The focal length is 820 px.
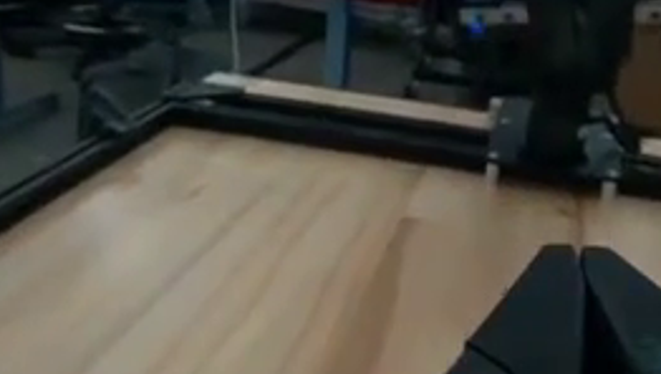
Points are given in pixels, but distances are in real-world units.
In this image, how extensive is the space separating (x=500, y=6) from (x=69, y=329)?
33.8 cm

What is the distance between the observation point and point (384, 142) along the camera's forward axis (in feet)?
2.57

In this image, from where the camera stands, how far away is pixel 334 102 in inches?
35.31

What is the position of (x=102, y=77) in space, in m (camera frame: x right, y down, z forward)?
(-0.947, -0.476, 3.779)

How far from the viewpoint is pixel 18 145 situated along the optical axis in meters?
3.15

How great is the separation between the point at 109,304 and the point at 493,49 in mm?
299

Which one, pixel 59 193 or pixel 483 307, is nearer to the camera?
pixel 483 307

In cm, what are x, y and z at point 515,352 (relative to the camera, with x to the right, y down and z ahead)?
(1.7, 1.5, 7.3)

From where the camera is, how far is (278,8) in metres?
4.57

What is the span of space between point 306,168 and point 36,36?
11.826 feet

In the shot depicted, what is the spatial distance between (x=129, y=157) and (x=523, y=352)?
703mm

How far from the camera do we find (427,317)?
52.7cm

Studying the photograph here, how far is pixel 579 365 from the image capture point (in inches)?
2.77

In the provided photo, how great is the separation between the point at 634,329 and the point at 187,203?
24.12 inches

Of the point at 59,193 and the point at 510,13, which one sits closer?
the point at 510,13

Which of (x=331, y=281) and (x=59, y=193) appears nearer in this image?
(x=331, y=281)

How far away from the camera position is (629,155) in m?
0.74

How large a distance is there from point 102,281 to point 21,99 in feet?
10.34

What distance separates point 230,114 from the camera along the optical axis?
0.82m

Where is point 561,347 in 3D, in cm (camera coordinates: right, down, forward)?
(2.1, 1.5, 7.3)

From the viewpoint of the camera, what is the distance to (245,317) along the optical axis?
1.722 ft
